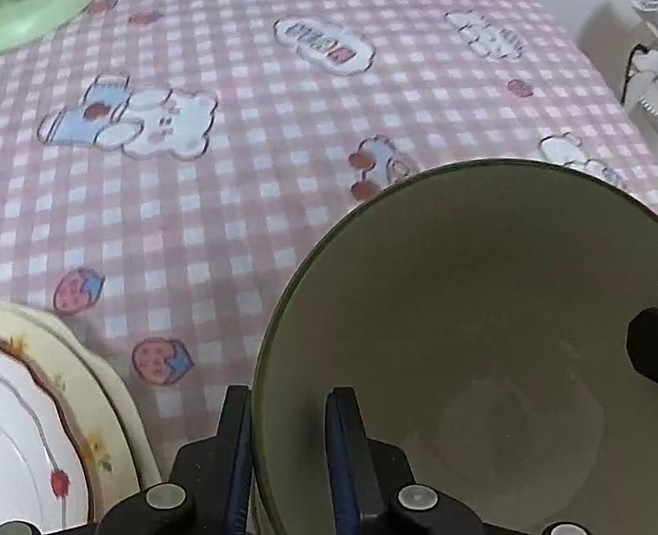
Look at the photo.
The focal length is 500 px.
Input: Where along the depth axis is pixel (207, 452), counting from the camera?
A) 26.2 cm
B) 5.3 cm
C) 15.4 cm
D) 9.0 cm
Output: D
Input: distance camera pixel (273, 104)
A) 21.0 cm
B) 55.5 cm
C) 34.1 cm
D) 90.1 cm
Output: C
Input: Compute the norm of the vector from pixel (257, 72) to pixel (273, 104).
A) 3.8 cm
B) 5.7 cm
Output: A
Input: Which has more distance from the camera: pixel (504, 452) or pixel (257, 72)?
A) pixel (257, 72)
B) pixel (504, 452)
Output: A
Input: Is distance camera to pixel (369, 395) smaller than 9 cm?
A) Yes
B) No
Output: B
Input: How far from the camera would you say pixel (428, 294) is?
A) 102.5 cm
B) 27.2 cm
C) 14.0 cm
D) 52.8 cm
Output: C
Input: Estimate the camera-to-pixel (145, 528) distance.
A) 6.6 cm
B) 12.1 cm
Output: A
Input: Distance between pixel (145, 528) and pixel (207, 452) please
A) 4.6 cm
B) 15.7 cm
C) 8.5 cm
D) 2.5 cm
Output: D
